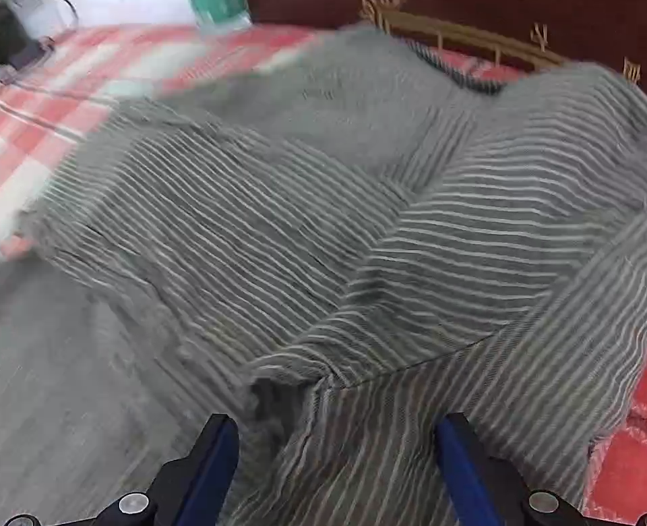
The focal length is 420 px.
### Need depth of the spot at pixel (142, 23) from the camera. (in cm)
54.4

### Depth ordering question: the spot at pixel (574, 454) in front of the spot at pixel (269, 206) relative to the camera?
yes

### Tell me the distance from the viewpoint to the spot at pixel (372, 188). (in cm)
19.0

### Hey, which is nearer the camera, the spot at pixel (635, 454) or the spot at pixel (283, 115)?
spot at pixel (635, 454)

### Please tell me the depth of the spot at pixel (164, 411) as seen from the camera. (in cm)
15.5

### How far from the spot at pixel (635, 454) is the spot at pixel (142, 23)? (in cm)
75.4

